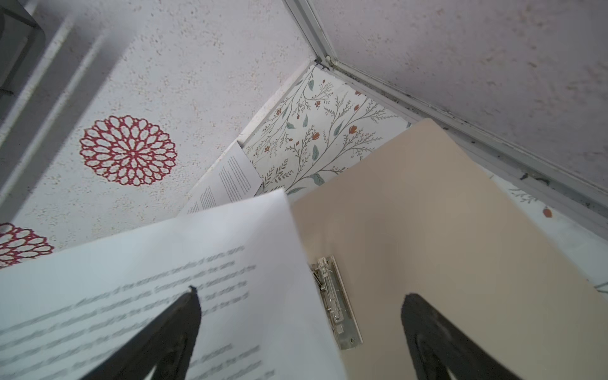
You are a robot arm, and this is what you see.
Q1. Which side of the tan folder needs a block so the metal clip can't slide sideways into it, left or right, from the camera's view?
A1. left

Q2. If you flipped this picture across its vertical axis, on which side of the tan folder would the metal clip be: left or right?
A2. right

